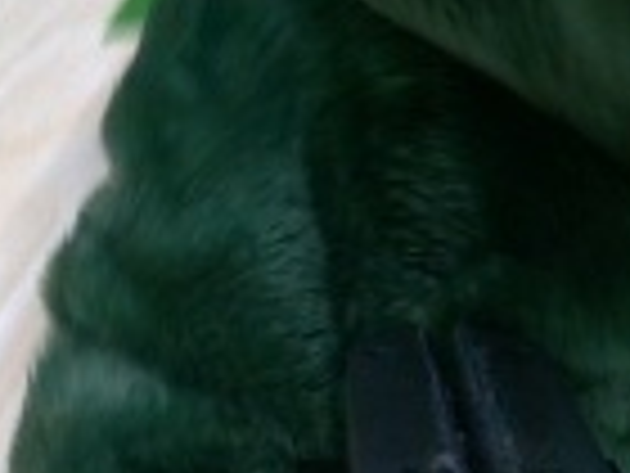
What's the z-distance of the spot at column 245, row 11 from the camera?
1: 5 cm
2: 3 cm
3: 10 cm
3
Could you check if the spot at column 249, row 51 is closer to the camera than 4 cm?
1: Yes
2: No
2
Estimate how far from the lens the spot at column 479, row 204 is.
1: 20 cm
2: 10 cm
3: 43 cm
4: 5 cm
2
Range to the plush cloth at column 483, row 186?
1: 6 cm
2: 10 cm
2
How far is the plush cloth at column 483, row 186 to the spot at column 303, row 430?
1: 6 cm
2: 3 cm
2
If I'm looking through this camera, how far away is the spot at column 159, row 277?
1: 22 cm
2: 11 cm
2
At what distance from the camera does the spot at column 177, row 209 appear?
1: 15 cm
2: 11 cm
2
